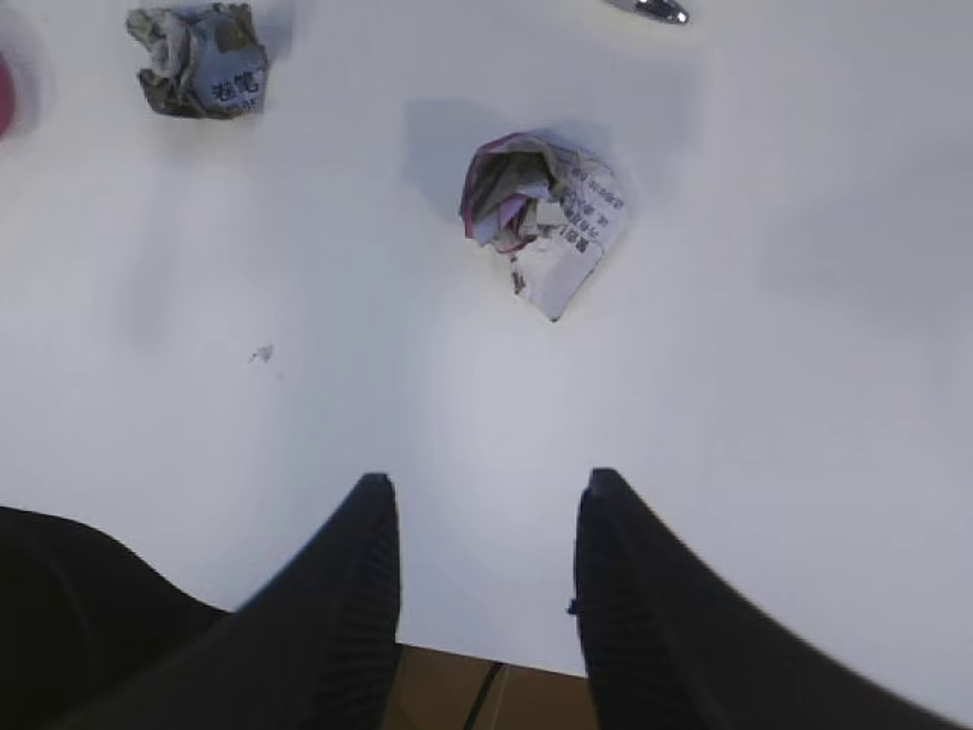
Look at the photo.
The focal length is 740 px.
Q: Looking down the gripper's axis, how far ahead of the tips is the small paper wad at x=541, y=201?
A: 10.1cm
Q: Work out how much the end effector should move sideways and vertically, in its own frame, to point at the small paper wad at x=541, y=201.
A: right 1.8cm, then up 2.2cm
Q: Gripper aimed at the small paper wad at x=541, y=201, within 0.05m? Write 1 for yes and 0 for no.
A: 1
